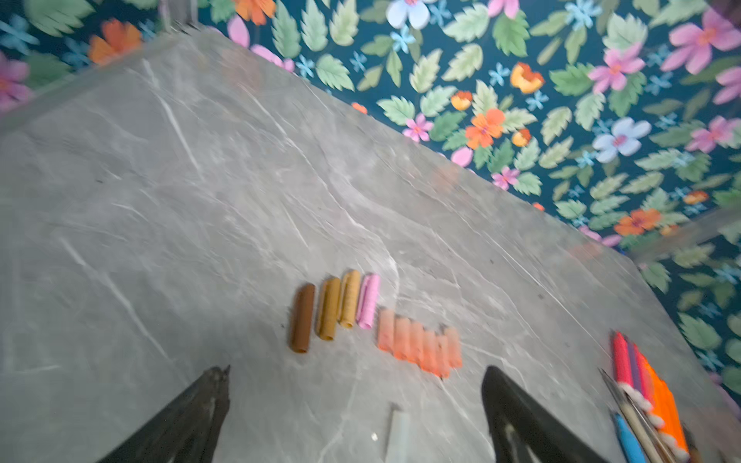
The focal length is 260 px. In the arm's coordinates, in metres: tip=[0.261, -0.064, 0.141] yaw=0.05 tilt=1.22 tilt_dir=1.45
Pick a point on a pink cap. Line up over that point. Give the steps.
Pink cap: pixel (369, 288)
Going straight down, the gripper lands at: (280, 425)
Gap right in the picture ≈ 0.068 m
Gap up in the picture ≈ 0.114 m
Picture right, in the arm's axes = (cos(yaw), sin(yaw)) = (cos(0.05), sin(0.05)) = (0.999, 0.050)
Picture up, in the arm's axes = (-sin(yaw), cos(yaw)) = (-0.050, 0.999)
Move = gap right × picture right + gap up × picture up = 0.068 × (0.999, 0.050) + 0.114 × (-0.050, 0.999) = (0.062, 0.117) m
Target = tip + move = (0.261, -0.064) + (0.062, 0.117) = (0.323, 0.053) m
Distance to move = √(0.062² + 0.117²) = 0.132 m
Already lined up (within 0.02 m)? 0.132 ≥ 0.02, so no
